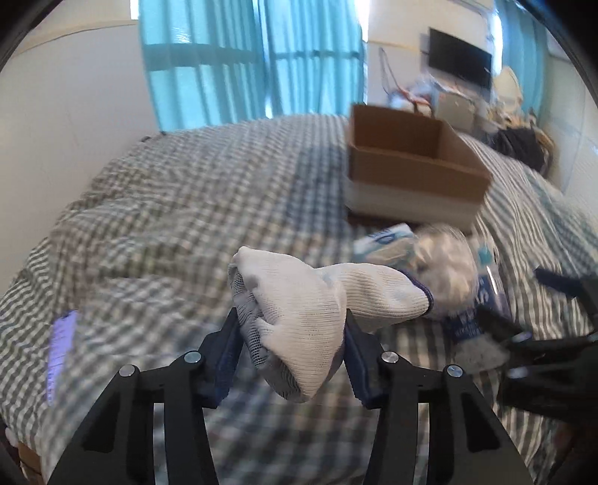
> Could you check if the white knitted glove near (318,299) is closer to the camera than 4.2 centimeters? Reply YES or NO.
NO
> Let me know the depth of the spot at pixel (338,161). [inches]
15.4 inches
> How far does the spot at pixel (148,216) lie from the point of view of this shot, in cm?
31.9 centimeters
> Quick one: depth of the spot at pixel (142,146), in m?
0.506 meters
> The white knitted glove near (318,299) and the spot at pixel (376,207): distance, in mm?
211 millimeters
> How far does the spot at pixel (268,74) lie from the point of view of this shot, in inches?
65.4 inches
